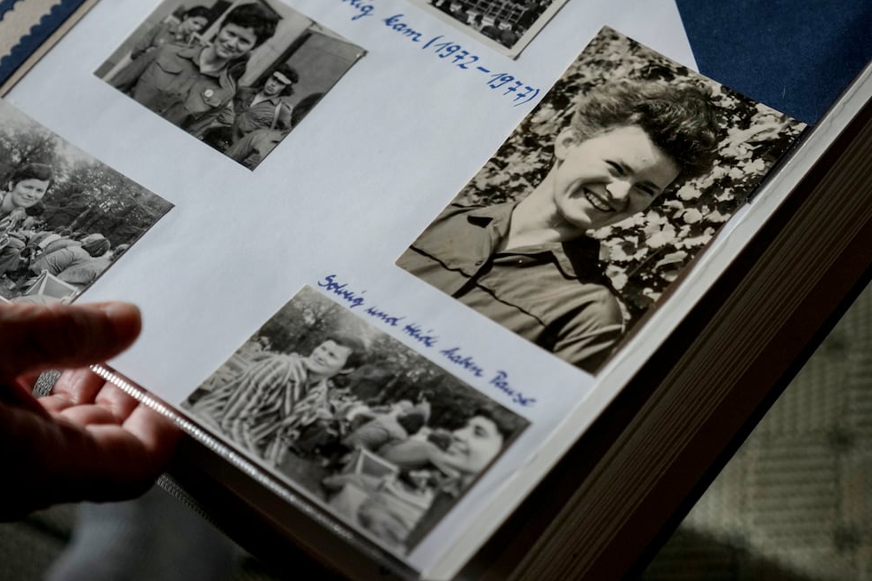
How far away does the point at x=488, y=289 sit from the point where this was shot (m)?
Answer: 0.569 metres.
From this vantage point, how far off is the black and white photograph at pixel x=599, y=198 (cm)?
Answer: 57.5 centimetres.
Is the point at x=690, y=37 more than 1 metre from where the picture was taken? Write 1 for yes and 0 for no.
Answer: 0
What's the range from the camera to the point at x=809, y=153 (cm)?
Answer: 57.7 centimetres.
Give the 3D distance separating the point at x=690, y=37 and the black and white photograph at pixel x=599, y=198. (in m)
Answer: 0.079 metres.
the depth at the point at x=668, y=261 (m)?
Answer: 0.566 metres.
